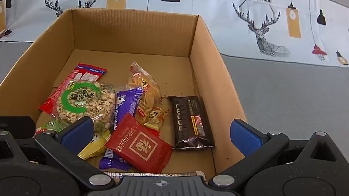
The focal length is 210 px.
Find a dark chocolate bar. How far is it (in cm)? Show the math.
Location: (190, 121)
Opposite edges: (173, 124), (208, 120)
Span in pixels = sqrt((208 - 173)**2 + (124 - 120)**2) = 35 px
Physical span ~ 5.2 cm
Distance from the camera = focal length * physical span / span in pixels = 210 * 5.2 / 35 = 31.2 cm
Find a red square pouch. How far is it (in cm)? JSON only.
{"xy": [140, 144], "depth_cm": 24.4}
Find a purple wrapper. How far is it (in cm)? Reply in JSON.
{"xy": [127, 103], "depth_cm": 27.9}
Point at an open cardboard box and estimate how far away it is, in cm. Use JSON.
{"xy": [133, 35], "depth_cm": 43.6}
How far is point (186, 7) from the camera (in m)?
0.63
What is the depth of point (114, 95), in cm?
28.2
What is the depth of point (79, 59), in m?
0.42
